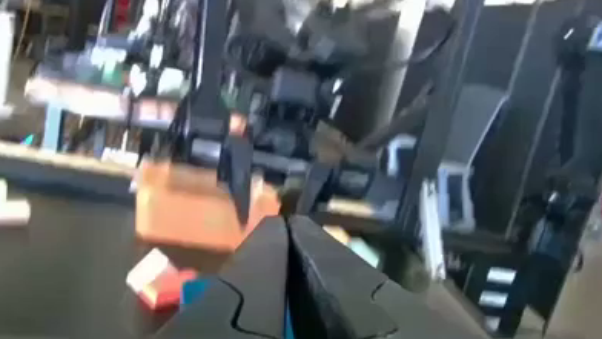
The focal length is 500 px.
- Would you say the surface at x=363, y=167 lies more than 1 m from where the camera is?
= no
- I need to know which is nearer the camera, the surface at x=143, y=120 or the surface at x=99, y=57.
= surface at x=143, y=120
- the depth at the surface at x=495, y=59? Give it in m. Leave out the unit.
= 3.07
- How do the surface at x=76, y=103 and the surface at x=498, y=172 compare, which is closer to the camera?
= surface at x=76, y=103
